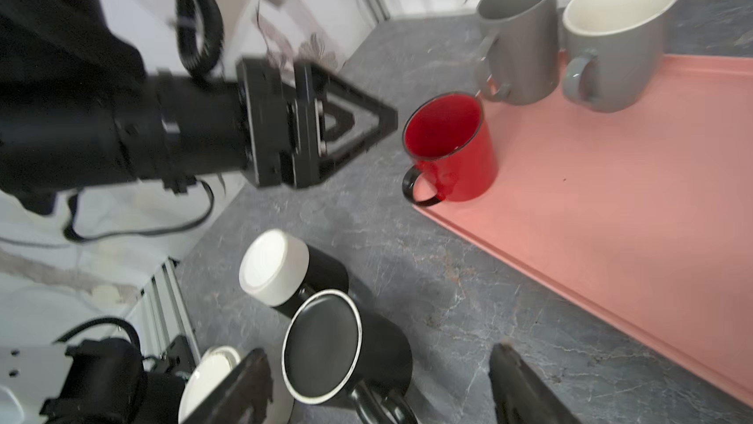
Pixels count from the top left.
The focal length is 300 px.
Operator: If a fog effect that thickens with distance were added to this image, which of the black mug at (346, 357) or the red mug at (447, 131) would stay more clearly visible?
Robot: the black mug
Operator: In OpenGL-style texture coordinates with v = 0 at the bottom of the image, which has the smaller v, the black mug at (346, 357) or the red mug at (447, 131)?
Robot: the black mug
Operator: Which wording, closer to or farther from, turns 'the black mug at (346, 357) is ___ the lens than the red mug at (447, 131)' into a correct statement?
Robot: closer to
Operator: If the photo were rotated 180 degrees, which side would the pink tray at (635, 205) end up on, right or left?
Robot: left
